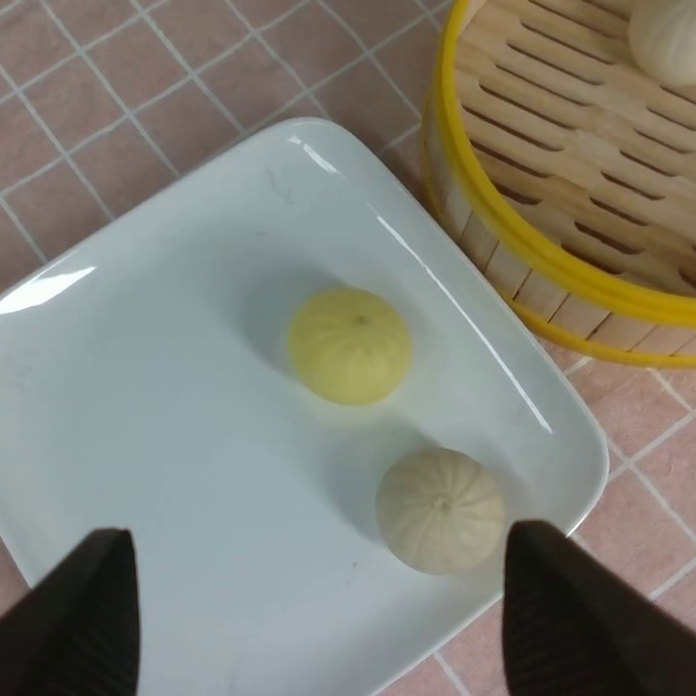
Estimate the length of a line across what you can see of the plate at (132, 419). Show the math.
Physical size ≈ 25.0 cm
Opposite edges: (101, 231), (430, 651)
Size in pixels = √((430 - 101)² + (651 - 231)²) = 534 px
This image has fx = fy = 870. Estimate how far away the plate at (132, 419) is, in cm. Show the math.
Depth = focal length × physical size / size in pixels = 870 × 25.0 / 534 = 40.7 cm
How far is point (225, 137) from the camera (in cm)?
46.8
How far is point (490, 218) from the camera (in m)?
0.38
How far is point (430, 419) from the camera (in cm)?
40.9
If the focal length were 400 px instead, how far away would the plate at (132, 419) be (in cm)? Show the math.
Depth = focal length × physical size / size in pixels = 400 × 25.0 / 534 = 18.7 cm
